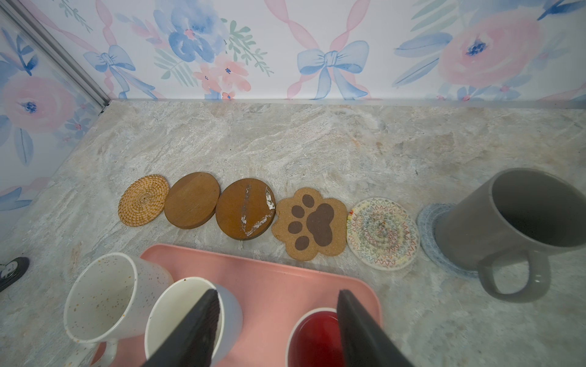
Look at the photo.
- Say the depth of the grey mug seen at (494, 228). Use a full sentence.
- Relative to the camera, the grey mug seen at (494, 228) sits at a depth of 208 mm.
- How much farther off is pixel (128, 170) than pixel (399, 210)? Use a full sentence.
- Subtracting the depth of pixel (399, 210) from that of pixel (128, 170) gives 138 mm.
- Give me the direct distance from the grey mug seen at (494, 228) to the light-blue coaster seen at (426, 222). Use a full sentence.
- The distance separating the grey mug seen at (494, 228) and the light-blue coaster seen at (426, 222) is roughly 113 mm.
